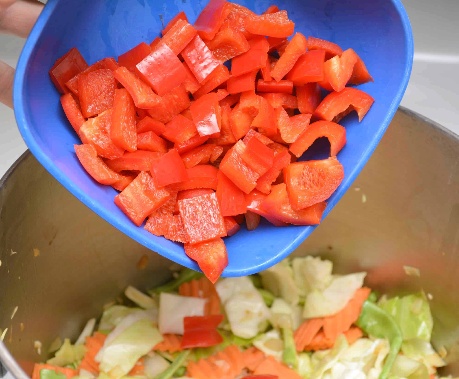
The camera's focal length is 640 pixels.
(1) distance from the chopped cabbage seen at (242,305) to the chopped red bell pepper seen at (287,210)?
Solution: 13 centimetres
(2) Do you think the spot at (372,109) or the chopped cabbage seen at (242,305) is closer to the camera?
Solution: The spot at (372,109)
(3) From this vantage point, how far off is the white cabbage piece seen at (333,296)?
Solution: 39 centimetres
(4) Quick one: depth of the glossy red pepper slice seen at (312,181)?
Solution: 28 centimetres
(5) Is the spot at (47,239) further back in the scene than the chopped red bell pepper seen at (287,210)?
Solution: Yes
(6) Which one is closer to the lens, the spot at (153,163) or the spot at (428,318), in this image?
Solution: The spot at (153,163)
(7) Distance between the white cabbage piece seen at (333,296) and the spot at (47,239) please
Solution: 17 centimetres
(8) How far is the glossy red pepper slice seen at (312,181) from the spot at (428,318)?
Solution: 15 centimetres
